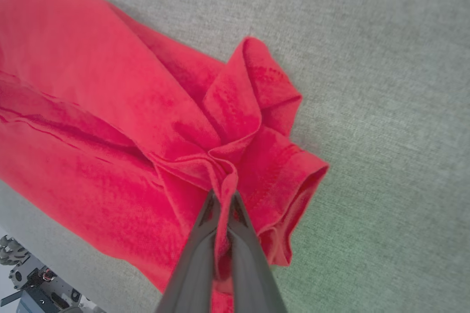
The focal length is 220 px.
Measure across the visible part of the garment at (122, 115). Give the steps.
Real size ≈ 15.1 cm
Endpoints: (79, 235), (154, 31)
Size in the image = √((154 − 79)² + (235 − 31)²) = 217 px
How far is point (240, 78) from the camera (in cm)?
10.4
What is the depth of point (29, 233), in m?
0.193
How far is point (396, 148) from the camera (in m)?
0.105
